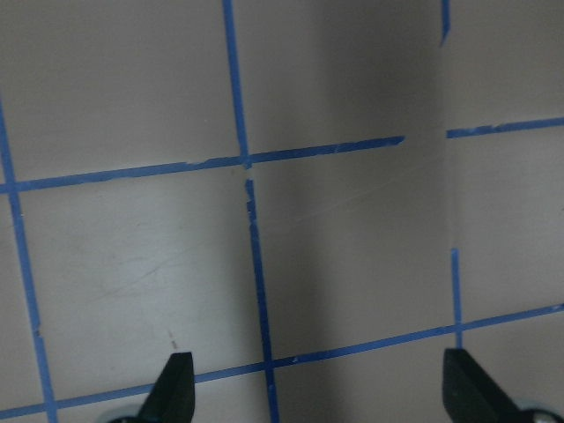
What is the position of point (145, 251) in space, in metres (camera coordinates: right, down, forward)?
(-0.150, 0.042, 0.443)

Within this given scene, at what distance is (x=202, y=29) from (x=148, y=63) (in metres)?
0.066

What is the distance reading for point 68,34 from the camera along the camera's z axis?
407 mm

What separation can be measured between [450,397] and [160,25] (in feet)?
1.382

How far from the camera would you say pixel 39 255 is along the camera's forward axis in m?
0.426

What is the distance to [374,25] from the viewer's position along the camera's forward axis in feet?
1.487

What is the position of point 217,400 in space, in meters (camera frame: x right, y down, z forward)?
(-0.078, 0.218, 0.474)

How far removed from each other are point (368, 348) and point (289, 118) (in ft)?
0.952

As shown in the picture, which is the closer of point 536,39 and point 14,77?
point 14,77

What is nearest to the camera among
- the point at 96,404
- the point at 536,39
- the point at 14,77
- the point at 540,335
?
the point at 14,77

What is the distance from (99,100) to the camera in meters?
0.418

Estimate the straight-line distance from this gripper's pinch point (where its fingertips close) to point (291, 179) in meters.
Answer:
0.314

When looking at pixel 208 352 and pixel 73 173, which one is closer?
pixel 73 173

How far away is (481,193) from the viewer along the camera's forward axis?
1.633 ft

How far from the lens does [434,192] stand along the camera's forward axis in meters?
0.488

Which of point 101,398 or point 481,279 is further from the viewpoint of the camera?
point 481,279

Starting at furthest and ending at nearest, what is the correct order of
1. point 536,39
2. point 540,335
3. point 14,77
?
point 540,335, point 536,39, point 14,77

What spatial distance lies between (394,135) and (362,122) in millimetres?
41

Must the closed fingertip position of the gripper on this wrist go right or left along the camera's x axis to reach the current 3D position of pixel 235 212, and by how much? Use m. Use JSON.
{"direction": "left", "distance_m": 0.067}

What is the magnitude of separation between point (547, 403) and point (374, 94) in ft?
1.560

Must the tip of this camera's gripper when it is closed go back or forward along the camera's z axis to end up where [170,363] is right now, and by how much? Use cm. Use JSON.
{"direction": "back", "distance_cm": 2.3}

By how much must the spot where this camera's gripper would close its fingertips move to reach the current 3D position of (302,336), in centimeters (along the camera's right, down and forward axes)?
(0.9, 8.8, 32.2)

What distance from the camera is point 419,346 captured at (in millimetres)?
508

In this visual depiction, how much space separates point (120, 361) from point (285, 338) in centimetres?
18.5

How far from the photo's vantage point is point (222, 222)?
452 millimetres

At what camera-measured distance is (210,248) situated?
1.488ft

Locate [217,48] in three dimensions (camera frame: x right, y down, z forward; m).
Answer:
(-0.071, -0.173, 0.430)
